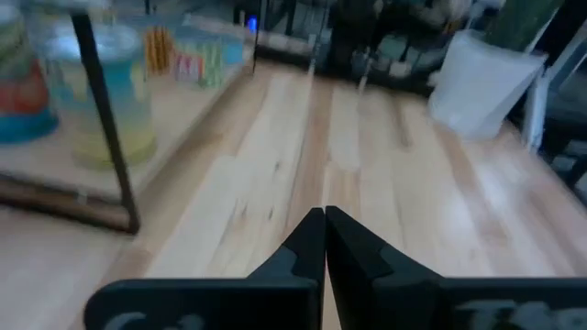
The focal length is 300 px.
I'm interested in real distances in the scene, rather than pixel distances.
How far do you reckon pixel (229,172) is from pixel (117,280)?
Approx. 15.0cm
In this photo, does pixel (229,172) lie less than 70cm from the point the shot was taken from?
Yes
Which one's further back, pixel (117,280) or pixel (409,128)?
Pixel (409,128)
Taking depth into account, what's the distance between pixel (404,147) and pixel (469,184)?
Approx. 10.2cm
